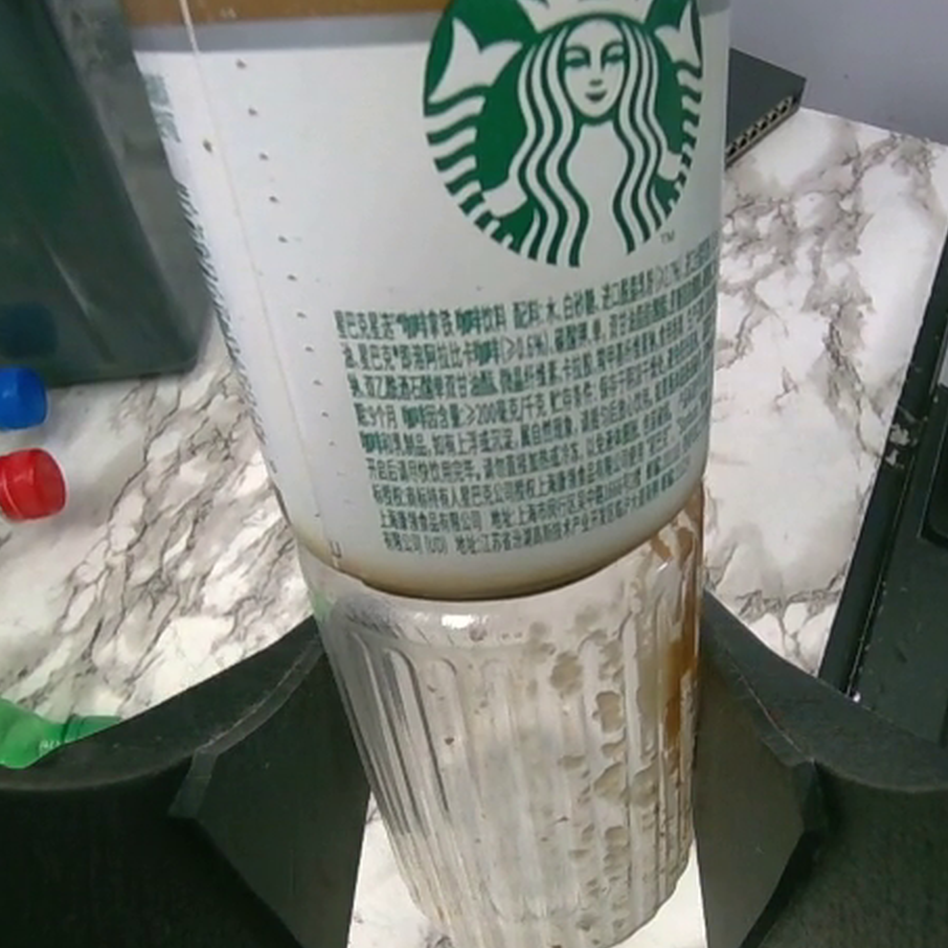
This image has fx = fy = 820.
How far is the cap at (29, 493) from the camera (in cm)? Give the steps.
True span ≈ 3.0 cm
Edge pixels: (21, 453), (34, 519)
Apparent span = √((34 − 21)² + (519 − 453)²) = 67 px
Distance from the camera = focal length × true span ÷ apparent span = 820 × 3.0 ÷ 67 = 36.7 cm
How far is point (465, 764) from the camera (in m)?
0.107
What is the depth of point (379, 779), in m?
0.118
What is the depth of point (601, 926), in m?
0.130
